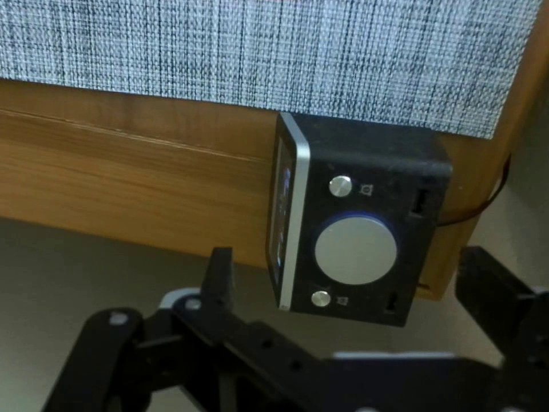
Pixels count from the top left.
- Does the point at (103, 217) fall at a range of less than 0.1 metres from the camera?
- nope
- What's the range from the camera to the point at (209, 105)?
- around 24.2 centimetres
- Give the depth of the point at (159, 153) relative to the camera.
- around 26.0 centimetres
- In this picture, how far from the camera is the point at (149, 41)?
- around 22.6 centimetres
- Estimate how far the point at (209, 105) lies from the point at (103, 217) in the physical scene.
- around 11.3 centimetres
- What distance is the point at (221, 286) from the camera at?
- around 12.7 centimetres
